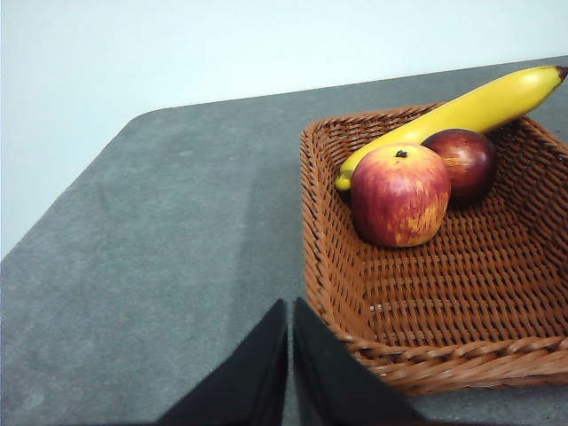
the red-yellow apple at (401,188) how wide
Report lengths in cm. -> 7 centimetres
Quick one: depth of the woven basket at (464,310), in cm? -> 25 centimetres
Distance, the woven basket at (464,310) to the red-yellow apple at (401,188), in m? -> 0.08 metres
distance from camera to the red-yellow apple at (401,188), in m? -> 0.27 metres
